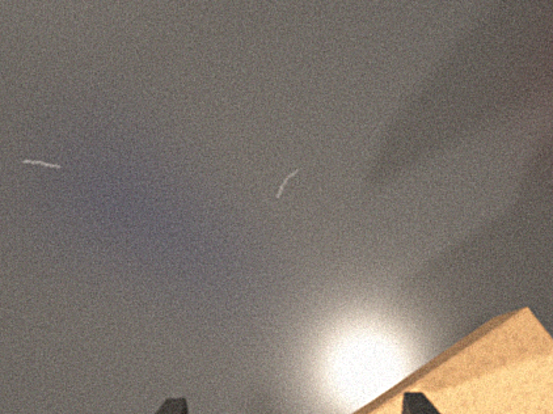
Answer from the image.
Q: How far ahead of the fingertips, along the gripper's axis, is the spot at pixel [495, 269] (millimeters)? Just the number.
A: 49
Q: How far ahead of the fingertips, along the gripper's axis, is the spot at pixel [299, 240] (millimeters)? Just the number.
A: 63
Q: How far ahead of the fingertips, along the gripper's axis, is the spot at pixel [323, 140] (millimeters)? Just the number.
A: 85
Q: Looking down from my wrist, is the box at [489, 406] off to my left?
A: No
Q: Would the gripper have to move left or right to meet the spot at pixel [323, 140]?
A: right
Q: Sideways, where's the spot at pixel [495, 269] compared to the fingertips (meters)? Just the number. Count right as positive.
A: 0.063
